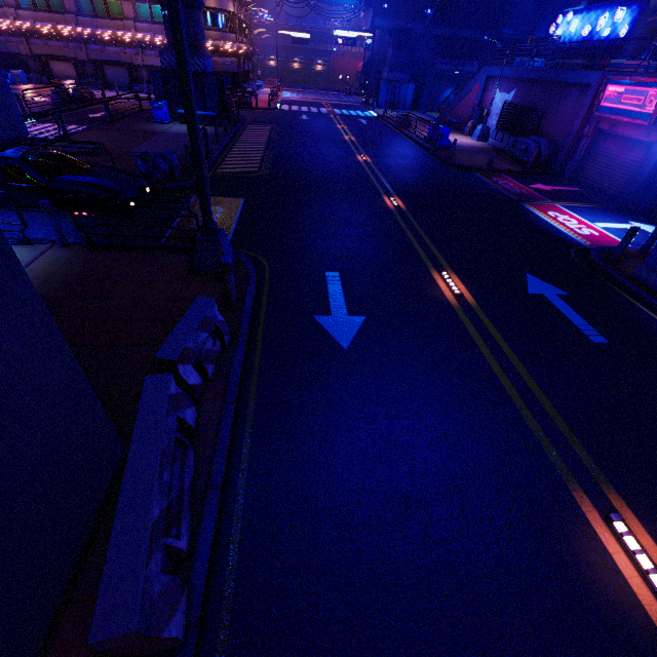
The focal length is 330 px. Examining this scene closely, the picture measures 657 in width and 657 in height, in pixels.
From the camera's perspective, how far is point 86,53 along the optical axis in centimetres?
3147

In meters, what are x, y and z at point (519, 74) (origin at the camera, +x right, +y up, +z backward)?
(12.99, 17.23, -22.28)

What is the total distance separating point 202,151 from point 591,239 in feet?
42.7

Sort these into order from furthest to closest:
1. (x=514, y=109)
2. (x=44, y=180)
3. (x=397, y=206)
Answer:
(x=514, y=109) → (x=397, y=206) → (x=44, y=180)

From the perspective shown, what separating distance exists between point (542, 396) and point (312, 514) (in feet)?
14.5

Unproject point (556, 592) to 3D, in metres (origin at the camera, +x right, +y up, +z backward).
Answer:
(2.46, -2.84, -3.53)

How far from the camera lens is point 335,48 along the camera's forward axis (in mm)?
67812

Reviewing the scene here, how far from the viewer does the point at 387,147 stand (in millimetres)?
22219

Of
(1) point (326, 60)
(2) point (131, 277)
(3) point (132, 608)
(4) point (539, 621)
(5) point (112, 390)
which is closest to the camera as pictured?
(3) point (132, 608)

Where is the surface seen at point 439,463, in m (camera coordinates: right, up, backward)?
(1.56, -1.89, -4.59)

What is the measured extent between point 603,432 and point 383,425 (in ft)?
11.6

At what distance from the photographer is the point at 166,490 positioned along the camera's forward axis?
3.28 meters

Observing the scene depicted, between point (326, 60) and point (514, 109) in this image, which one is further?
point (326, 60)

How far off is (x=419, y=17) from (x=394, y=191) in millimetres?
34287

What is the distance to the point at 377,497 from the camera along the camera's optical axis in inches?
164

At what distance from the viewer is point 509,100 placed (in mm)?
23766

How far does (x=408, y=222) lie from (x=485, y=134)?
66.9ft

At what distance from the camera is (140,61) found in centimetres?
3203

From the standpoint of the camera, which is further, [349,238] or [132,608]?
[349,238]

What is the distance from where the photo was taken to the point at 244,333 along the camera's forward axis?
611cm

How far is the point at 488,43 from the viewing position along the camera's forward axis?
3847 centimetres

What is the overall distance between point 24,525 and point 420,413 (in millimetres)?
4685

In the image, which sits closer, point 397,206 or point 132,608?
point 132,608
